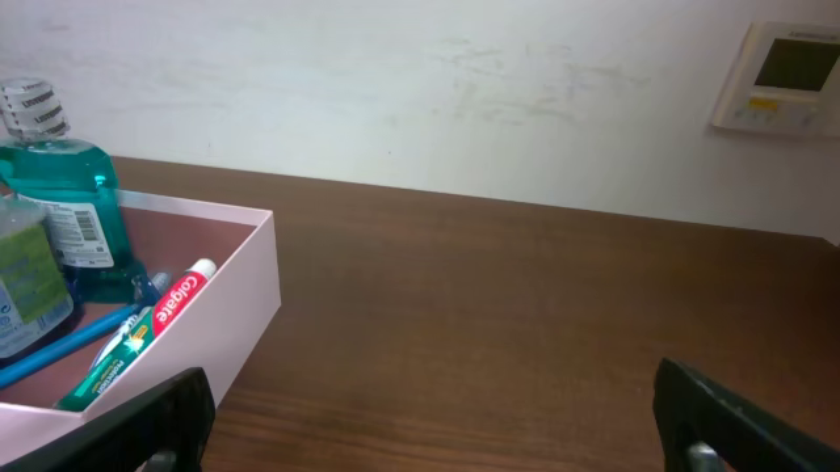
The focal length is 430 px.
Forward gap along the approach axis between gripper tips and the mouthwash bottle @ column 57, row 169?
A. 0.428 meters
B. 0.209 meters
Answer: B. 0.209 meters
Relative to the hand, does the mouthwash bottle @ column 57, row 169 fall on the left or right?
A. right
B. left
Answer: B. left
